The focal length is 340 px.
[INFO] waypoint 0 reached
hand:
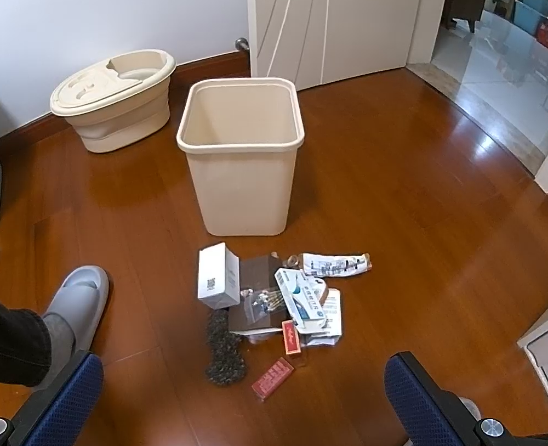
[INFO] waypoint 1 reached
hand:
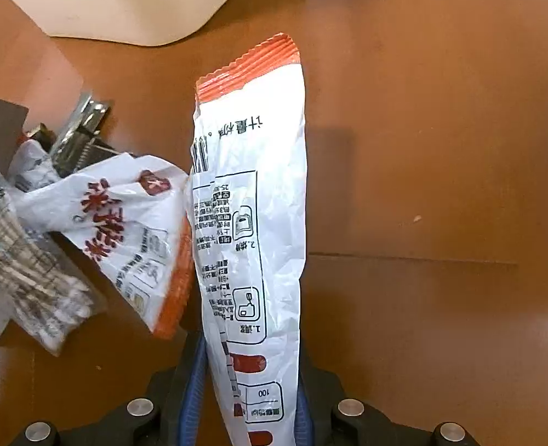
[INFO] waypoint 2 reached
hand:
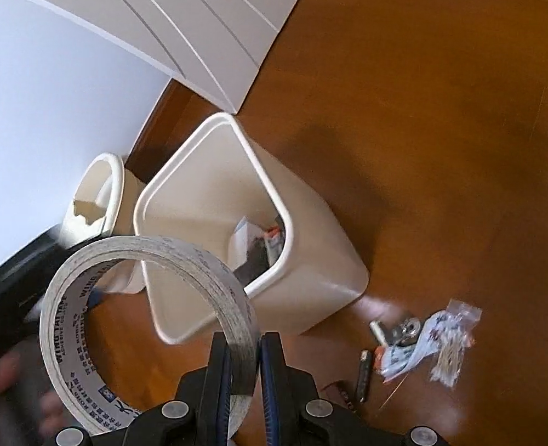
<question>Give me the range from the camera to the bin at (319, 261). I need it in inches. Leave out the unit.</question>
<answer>14.9</answer>
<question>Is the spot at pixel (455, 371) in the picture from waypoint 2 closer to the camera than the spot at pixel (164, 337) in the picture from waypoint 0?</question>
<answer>yep</answer>
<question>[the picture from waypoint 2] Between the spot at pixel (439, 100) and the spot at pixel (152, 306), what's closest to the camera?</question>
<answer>spot at pixel (152, 306)</answer>
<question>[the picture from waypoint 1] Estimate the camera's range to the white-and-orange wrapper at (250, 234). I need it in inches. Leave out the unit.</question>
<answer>3.6</answer>
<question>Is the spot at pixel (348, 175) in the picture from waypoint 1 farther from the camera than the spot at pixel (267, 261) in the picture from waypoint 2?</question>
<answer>nope</answer>
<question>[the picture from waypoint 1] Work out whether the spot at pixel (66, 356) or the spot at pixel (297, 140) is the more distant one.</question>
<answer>spot at pixel (66, 356)</answer>
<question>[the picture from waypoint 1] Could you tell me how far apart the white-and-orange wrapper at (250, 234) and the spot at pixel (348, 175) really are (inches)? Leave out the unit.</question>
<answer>3.6</answer>
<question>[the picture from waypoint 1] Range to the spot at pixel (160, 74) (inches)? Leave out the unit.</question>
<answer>7.6</answer>
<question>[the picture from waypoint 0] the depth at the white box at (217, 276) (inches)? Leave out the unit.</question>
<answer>21.8</answer>
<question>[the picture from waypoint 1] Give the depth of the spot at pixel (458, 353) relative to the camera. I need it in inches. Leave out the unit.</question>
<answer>5.5</answer>
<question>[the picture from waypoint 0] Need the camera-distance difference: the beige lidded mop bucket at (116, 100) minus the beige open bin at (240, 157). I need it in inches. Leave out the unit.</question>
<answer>8.2</answer>
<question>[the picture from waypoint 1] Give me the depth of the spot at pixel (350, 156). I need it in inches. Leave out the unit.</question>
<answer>6.6</answer>
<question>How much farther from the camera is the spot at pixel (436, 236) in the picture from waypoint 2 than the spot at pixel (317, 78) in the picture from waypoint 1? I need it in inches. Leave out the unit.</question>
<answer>11.9</answer>
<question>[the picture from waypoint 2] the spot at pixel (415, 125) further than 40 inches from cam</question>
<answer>nope</answer>
